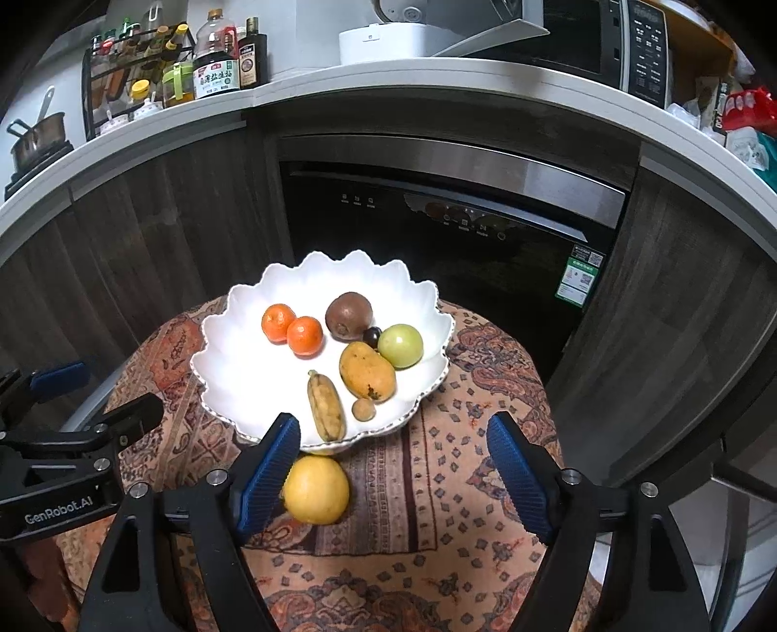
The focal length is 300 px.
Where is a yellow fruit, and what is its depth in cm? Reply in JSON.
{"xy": [316, 492], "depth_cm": 20.1}
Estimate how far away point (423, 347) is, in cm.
32.9
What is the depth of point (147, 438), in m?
0.26
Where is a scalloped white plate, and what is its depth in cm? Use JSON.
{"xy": [252, 378], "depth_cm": 32.4}
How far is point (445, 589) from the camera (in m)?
0.18
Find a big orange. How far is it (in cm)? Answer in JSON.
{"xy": [306, 334], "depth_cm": 32.9}
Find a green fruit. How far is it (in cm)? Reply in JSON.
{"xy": [400, 343], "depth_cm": 31.2}
